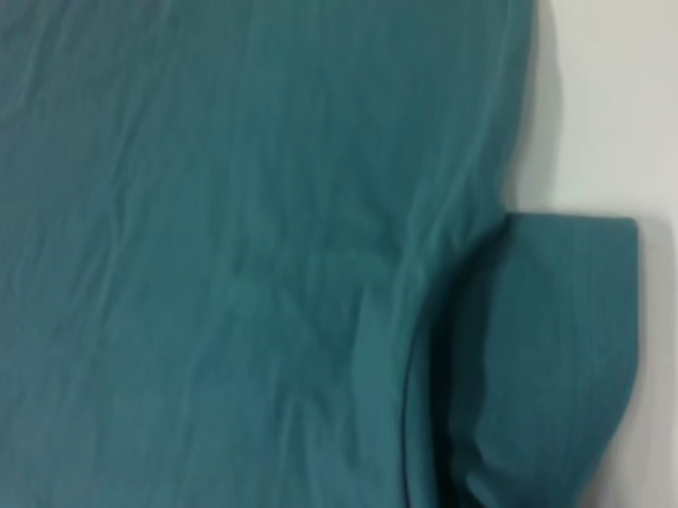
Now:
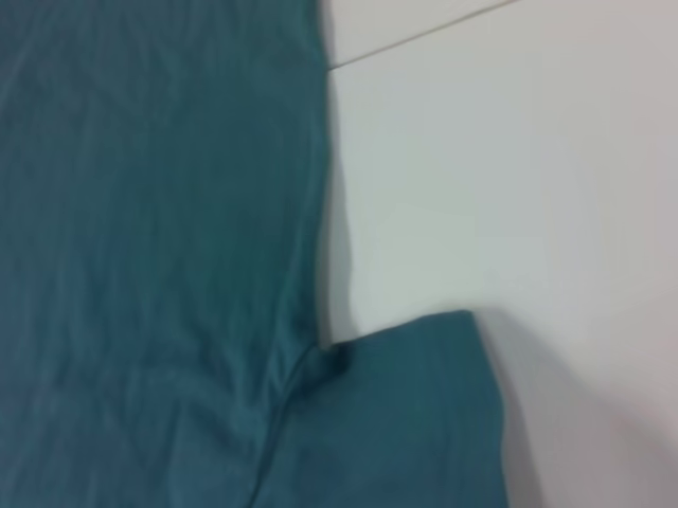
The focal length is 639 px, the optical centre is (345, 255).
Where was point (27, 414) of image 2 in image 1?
[206, 302]
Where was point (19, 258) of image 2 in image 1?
[191, 155]
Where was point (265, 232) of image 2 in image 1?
[449, 99]
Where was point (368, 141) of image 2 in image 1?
out of view
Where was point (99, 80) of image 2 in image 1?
out of view
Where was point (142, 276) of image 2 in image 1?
[314, 161]
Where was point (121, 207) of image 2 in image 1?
[289, 94]
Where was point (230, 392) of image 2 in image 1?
[417, 270]
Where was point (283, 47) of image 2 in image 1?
out of view
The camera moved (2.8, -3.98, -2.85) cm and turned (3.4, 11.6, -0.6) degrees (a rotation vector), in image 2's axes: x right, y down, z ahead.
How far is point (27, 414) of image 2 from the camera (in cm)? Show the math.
Match in image 1: (206, 302)
Lens distortion: small
With the camera's turn undone = (206, 302) rotated by (-3.4, -11.6, 0.6) degrees = (60, 343)
Parallax in y = 343 - 414 = -71 px
Pixels from centre = 343 - 255 = 88 px
Depth = (focal length * move down - pixels from centre * move ahead) / parallax = (639 * (-3.98) - 88 * (-2.85)) / (-71) = (-2543.22 - (-250.8)) / (-71) = -2292.42 / (-71) = 32.3 cm
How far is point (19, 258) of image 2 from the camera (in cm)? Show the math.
Match in image 1: (191, 155)
Lens distortion: small
With the camera's turn undone = (191, 155) rotated by (-3.4, -11.6, 0.6) degrees = (48, 185)
Parallax in y = 185 - 258 = -73 px
Pixels from centre = 185 - 255 = -70 px
Depth = (focal length * move down - pixels from centre * move ahead) / parallax = (639 * (-3.98) - (-70) * (-2.85)) / (-73) = (-2543.22 - 199.5) / (-73) = -2742.72 / (-73) = 37.6 cm
